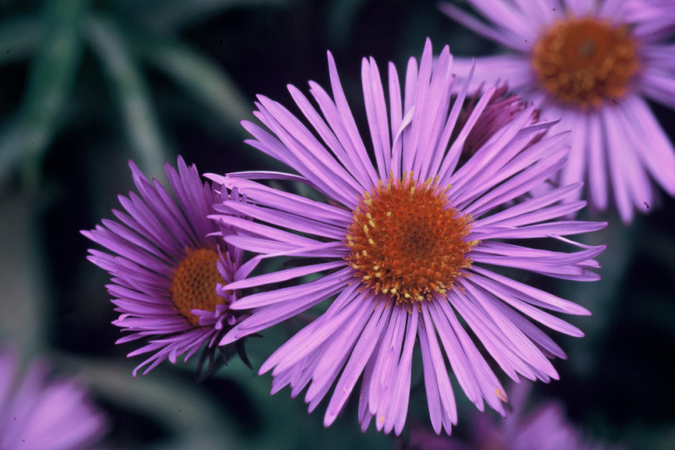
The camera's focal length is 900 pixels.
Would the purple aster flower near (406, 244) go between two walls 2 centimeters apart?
Nope.
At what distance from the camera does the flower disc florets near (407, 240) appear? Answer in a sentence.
The camera is 9.2 centimeters from the flower disc florets near (407, 240).
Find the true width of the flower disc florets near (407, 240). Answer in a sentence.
That'd be about 1.3 centimeters.
